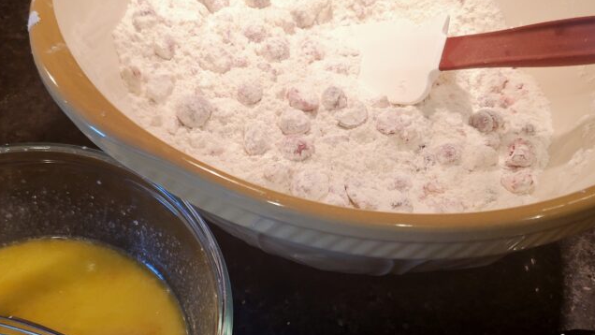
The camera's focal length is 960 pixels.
Q: Does the white spatula head surpass 2.1 cm in width? Write 1 for yes and 0 for no.
A: 1
Q: What's the depth of the white spatula head in this frame?
A: 47.9 cm
Q: In this picture, how far from the camera is the white flour at (x=307, y=97)?
A: 46.7 cm
